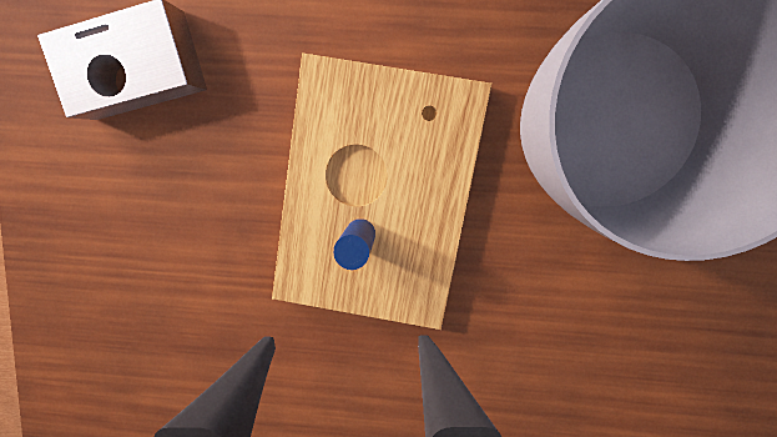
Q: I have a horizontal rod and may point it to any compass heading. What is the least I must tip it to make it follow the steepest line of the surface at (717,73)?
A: 78°
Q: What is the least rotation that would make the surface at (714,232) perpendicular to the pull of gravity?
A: 87°
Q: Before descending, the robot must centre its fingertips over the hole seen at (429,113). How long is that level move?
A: 0.098 m
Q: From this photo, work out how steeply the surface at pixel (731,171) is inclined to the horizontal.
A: 81°
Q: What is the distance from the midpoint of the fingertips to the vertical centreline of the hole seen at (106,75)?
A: 0.227 m
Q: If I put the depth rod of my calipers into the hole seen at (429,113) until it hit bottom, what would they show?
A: 0.008 m
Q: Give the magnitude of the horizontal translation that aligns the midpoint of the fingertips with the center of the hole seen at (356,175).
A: 0.048 m
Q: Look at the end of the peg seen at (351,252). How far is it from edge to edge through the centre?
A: 0.023 m
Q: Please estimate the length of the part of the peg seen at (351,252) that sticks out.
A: 0.055 m
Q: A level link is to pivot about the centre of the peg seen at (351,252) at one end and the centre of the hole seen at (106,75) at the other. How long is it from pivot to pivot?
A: 0.215 m
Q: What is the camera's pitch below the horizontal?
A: 79°
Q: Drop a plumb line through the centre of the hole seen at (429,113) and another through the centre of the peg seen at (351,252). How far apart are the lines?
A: 0.104 m
